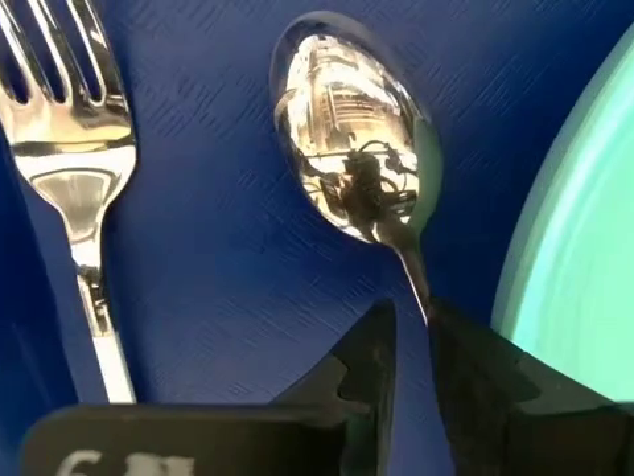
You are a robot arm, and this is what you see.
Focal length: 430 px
[request] which way do i move the gripper sideways to get away from the silver metal fork at (x=66, y=146)?
A: right
B: left
[reply] A
[request] relative to the silver metal spoon at (x=349, y=139), is the silver metal fork at (x=66, y=146) left or right in the picture?
A: right
B: left
[reply] B
[request] What's the vertical direction in the image for the gripper to approach the silver metal fork at (x=66, y=146)?
A: up
B: down
[reply] A
